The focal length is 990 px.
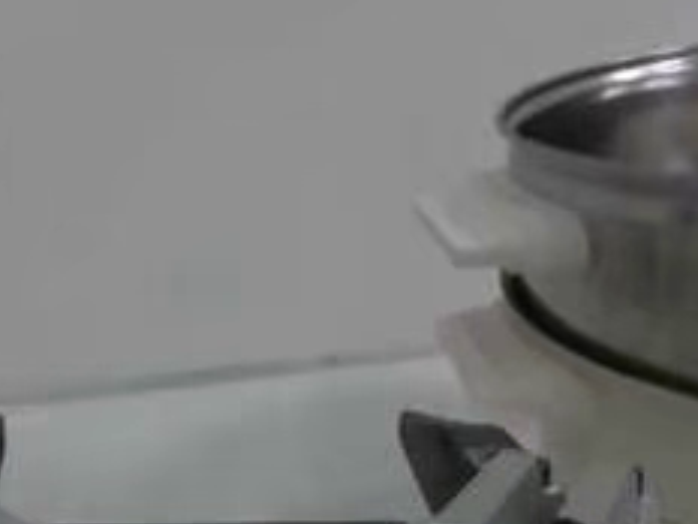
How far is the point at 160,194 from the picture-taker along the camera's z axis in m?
0.695

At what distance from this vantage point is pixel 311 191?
0.708 metres

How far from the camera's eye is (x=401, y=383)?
0.709 m

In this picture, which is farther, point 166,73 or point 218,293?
point 218,293

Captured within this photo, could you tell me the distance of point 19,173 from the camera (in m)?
0.677

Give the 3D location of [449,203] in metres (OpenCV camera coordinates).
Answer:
(0.037, -0.023, 0.402)

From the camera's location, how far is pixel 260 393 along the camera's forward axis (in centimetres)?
70.4

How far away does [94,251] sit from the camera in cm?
70.2

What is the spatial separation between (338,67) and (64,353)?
0.952ft

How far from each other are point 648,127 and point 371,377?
0.275 m

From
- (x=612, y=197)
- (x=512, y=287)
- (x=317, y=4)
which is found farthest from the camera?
(x=317, y=4)

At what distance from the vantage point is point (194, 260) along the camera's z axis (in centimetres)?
71.3

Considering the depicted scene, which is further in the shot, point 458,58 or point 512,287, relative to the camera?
point 458,58

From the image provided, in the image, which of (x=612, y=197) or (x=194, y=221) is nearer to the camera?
(x=612, y=197)

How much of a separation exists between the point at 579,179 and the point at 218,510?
0.315 meters

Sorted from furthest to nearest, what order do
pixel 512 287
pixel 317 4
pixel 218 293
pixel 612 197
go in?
pixel 218 293
pixel 317 4
pixel 512 287
pixel 612 197

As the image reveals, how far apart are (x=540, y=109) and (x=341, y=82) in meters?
0.244

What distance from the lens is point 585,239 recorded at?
35.7cm

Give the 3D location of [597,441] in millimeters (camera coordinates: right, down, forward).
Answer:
(86, 63, 382)

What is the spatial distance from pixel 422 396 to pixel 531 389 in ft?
0.997

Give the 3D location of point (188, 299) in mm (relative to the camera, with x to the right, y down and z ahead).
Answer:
(-120, 28, 722)

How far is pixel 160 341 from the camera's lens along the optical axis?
72.9 centimetres

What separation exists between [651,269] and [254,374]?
1.447 ft
